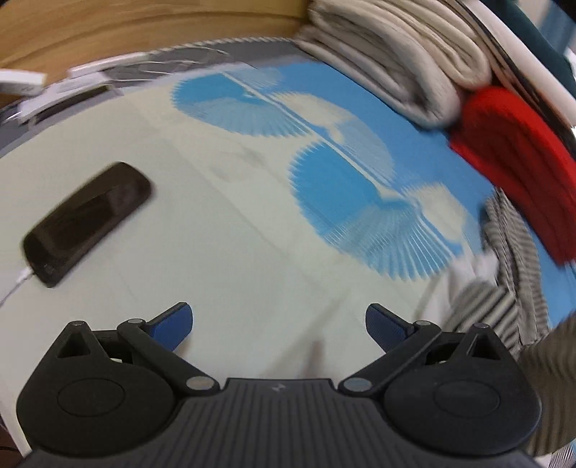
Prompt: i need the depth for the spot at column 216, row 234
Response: about 26.8 cm

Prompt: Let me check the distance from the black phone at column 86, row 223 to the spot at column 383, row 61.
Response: about 76.8 cm

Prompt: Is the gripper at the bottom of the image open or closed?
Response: The gripper is open.

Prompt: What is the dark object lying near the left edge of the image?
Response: A black phone

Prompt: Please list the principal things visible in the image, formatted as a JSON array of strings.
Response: ["black phone", "white cable", "patterned sheet", "folded beige-grey fabric", "red fabric", "striped fabric", "black gripper"]

